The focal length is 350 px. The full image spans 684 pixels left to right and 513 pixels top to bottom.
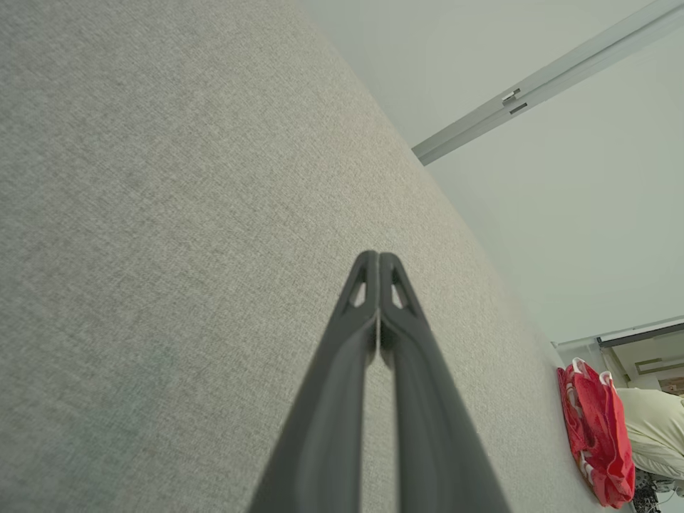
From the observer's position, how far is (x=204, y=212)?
179mm

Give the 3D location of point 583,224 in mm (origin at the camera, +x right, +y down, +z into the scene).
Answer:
(598, -78, 813)

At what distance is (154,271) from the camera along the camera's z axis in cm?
15.5

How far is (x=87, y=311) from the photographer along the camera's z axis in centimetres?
13.4

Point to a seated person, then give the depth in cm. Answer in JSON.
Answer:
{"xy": [675, 442], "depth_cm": 176.5}

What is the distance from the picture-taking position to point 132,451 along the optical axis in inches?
5.24

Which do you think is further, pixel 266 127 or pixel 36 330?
pixel 266 127

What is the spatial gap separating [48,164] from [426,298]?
0.867 ft

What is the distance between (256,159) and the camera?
215 mm

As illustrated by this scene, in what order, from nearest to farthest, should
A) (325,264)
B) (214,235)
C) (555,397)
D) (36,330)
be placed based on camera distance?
(36,330), (214,235), (325,264), (555,397)

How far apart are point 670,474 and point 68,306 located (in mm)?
2875

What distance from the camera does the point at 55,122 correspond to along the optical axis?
0.471ft

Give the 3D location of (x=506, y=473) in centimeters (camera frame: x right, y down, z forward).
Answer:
(15.4, 20.3, 31.4)

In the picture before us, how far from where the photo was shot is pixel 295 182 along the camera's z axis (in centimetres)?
23.4

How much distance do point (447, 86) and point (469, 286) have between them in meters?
0.425

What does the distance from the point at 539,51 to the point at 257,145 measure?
1.902 ft

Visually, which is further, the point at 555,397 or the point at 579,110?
the point at 579,110

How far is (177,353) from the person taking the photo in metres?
0.153
